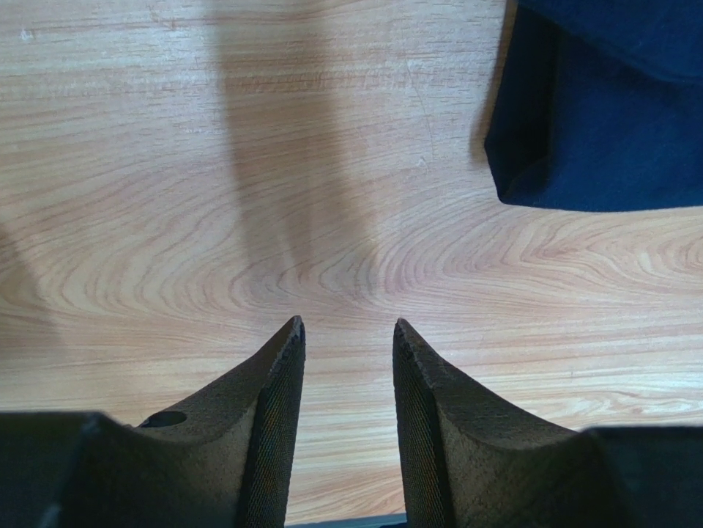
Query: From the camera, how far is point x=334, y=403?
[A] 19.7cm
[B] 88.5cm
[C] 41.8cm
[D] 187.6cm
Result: A
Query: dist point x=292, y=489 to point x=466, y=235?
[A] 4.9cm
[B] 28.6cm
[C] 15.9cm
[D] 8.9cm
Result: C
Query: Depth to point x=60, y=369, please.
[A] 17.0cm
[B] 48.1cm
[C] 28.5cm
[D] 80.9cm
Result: A
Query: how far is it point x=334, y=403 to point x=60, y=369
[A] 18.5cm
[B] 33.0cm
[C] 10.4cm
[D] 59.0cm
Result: C
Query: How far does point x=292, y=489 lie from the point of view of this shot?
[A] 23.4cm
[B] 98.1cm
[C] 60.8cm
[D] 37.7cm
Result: A
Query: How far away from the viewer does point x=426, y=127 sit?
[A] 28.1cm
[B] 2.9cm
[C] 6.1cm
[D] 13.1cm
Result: D
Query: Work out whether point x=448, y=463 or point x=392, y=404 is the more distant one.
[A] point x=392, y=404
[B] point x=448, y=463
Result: A
